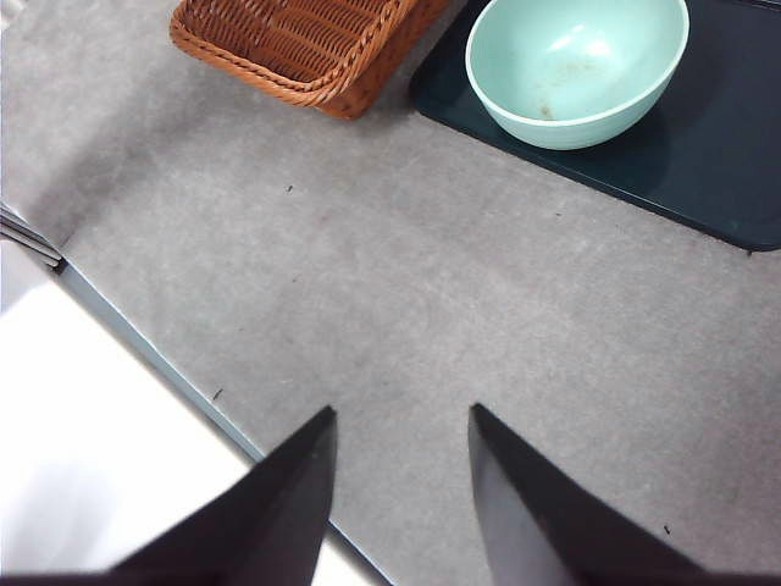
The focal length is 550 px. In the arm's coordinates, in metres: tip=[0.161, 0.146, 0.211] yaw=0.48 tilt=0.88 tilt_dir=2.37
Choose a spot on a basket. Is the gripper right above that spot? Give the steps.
Basket: at (305, 43)
Spot straight below the gripper: (530, 502)
Gap right in the image ≈ -0.145 m
Gap up in the image ≈ 0.355 m
Image right, in the arm's axes = (cos(yaw), sin(yaw)) = (cos(0.48), sin(0.48)) = (0.887, 0.462)
Image up, in the arm's axes = (-sin(yaw), cos(yaw)) = (-0.462, 0.887)
Move = gap right × image right + gap up × image up = -0.145 × (0.887, 0.462) + 0.355 × (-0.462, 0.887) = (-0.293, 0.248) m
Target = tip + move = (0.161, 0.146) + (-0.293, 0.248) = (-0.132, 0.394) m
Distance to move = √((-0.293)² + 0.248²) = 0.384 m
Lined up (within 0.02 m)? 0.384 ≥ 0.02, so no
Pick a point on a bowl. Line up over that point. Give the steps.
Bowl: at (574, 67)
Spot straight below the gripper: (530, 502)
Gap right in the image ≈ 0.056 m
Gap up in the image ≈ 0.268 m
Image right, in the arm's axes = (cos(yaw), sin(yaw)) = (cos(0.48), sin(0.48)) = (0.887, 0.462)
Image up, in the arm's axes = (-sin(yaw), cos(yaw)) = (-0.462, 0.887)
Move = gap right × image right + gap up × image up = 0.056 × (0.887, 0.462) + 0.268 × (-0.462, 0.887) = (-0.074, 0.264) m
Target = tip + move = (0.161, 0.146) + (-0.074, 0.264) = (0.087, 0.410) m
Distance to move = √((-0.074)² + 0.264²) = 0.274 m
Lined up before moving (within 0.02 m)? 0.274 ≥ 0.02, so no
